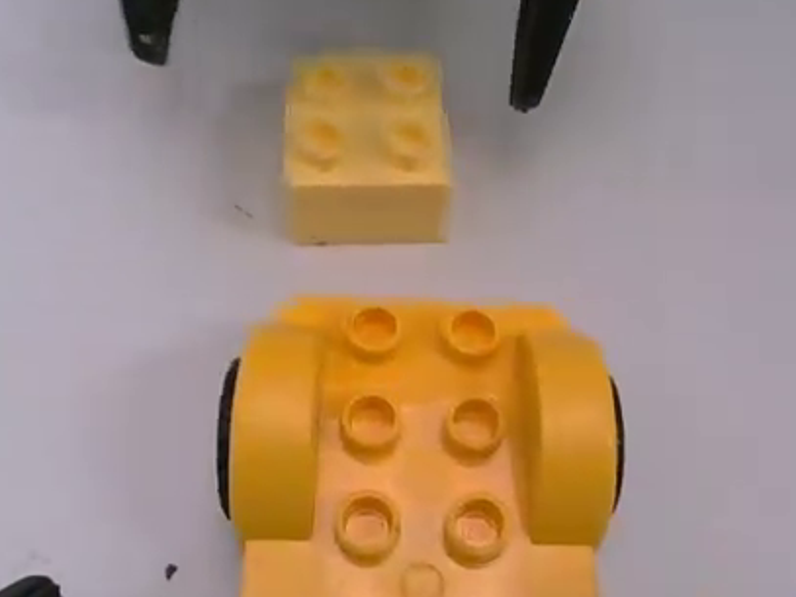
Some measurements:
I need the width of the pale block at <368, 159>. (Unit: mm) 32 millimetres, roughly.
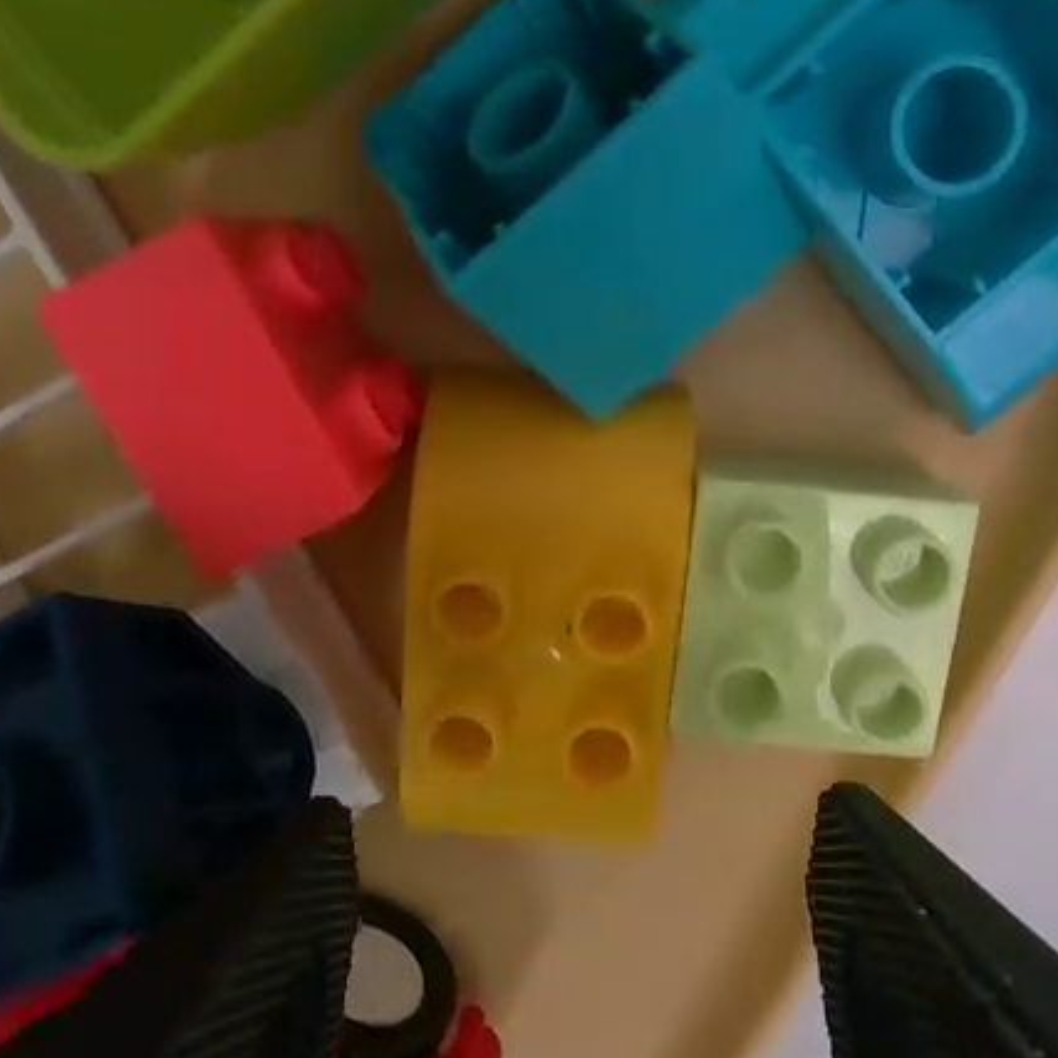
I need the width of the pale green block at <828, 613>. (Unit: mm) 31 millimetres, roughly.
